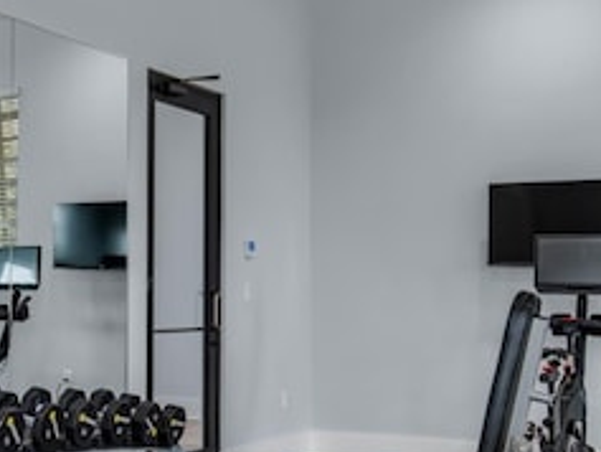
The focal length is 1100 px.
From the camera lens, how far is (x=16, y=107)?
173 inches

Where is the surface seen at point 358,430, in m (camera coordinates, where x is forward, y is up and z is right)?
(6.91, -1.27, 0.35)

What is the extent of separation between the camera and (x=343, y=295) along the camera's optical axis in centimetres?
703

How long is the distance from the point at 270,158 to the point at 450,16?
4.56 feet

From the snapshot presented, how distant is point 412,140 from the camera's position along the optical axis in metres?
6.94

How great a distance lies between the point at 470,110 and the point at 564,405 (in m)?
2.19

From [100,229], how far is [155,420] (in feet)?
5.03

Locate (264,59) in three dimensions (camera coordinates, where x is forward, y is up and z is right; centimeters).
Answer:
(658, 98, -22)

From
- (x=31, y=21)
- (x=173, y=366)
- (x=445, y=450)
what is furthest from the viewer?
(x=445, y=450)

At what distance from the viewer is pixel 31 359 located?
440 cm

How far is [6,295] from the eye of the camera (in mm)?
4297

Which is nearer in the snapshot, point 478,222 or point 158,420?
point 158,420

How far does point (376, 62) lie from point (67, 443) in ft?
14.2

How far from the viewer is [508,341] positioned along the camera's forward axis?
2.72m

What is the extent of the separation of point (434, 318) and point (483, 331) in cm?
29

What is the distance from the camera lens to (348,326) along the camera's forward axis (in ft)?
23.0

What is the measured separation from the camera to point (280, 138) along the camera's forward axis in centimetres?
675

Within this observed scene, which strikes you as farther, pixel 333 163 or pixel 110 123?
pixel 333 163

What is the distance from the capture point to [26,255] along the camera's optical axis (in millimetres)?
4428

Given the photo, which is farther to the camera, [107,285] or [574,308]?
[574,308]

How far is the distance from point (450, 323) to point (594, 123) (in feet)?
4.55

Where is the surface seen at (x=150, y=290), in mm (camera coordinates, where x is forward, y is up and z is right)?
(5261, -312, -721)

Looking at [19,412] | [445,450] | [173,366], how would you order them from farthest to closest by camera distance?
[445,450] → [173,366] → [19,412]
